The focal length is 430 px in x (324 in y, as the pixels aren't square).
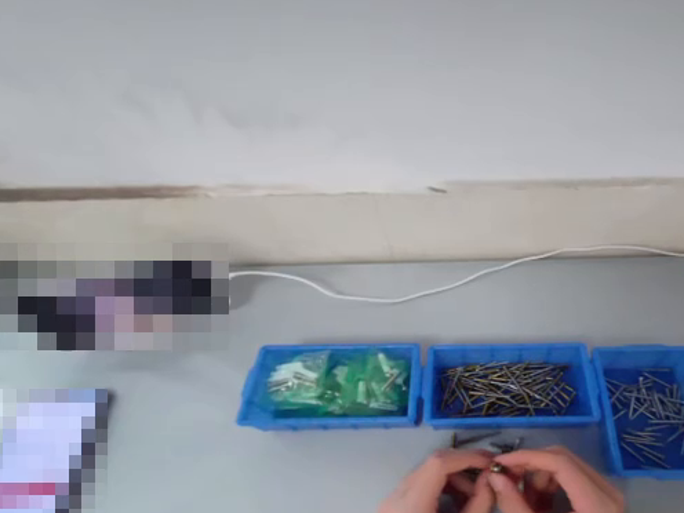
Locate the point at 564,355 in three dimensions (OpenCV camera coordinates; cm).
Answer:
(20.1, 11.6, 35.3)

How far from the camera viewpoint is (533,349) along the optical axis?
1.186 feet

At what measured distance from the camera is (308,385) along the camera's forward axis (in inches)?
14.98

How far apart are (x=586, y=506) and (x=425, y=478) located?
10.8 cm

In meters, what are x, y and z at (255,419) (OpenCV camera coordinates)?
(-0.074, 0.183, 0.379)

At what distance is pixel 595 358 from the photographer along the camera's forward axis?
0.319m

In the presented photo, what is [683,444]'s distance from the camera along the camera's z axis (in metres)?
0.269

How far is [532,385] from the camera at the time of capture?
35.0 cm

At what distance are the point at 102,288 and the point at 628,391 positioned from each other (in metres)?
0.514

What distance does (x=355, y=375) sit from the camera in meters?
0.379

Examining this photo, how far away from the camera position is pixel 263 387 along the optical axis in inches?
15.67

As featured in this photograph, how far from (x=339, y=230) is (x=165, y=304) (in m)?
0.202

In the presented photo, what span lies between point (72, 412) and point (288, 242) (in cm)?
30.5

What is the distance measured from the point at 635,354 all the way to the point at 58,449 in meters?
0.565

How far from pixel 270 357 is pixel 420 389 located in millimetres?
146

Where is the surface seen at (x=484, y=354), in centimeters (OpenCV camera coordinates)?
(12.6, 11.6, 37.1)

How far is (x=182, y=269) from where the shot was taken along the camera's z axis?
1.711ft

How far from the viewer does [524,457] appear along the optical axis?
0.250m
